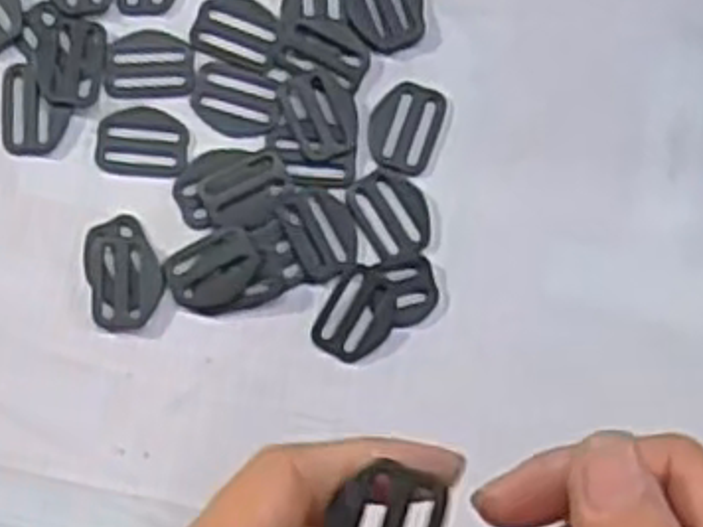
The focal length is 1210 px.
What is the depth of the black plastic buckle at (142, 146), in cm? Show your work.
Opposite edges: (95, 142), (189, 142)
Real size ≈ 3.3 cm
Size in the image = 189 - 95 = 94 px
Depth = focal length · real size / size in the image = 1210 · 3.3 / 94 = 42.5 cm
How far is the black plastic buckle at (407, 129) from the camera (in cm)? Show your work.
Opposite edges: (419, 84), (390, 171)
Real size ≈ 3.2 cm
Size in the image = √((419 - 390)² + (171 - 84)²) = 92 px
Depth = focal length · real size / size in the image = 1210 · 3.2 / 92 = 42.1 cm
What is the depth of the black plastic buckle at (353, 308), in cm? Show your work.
Opposite edges: (375, 267), (328, 354)
Real size ≈ 3.4 cm
Size in the image = √((375 - 328)² + (354 - 267)²) = 99 px
Depth = focal length · real size / size in the image = 1210 · 3.4 / 99 = 41.6 cm
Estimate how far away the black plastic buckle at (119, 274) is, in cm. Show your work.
Opposite edges: (124, 214), (124, 332)
Real size ≈ 4.1 cm
Size in the image = 332 - 214 = 118 px
Depth = focal length · real size / size in the image = 1210 · 4.1 / 118 = 42.0 cm
